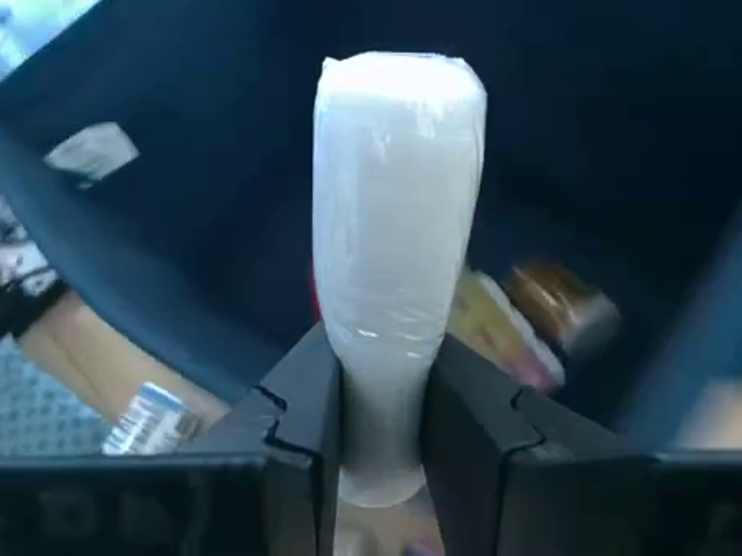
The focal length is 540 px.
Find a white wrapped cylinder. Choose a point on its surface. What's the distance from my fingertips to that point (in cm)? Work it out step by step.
Where the fingertips would meet: at (389, 348), depth ≈ 10.9 cm
White wrapped cylinder: at (397, 211), depth ≈ 7.6 cm
Ahead = object depth - fingertip depth = 7.6 - 10.9 = -3.3 cm
Right of the fingertips ≈ -0.2 cm
Down from the fingertips ≈ -2.5 cm
Distance = √(ahead² + right² + down²) = √((-3.3)² + (-0.2)² + (-2.5)²) = 4.1 cm
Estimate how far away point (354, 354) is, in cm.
8.6
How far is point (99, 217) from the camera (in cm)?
36.8
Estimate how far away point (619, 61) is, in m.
0.301
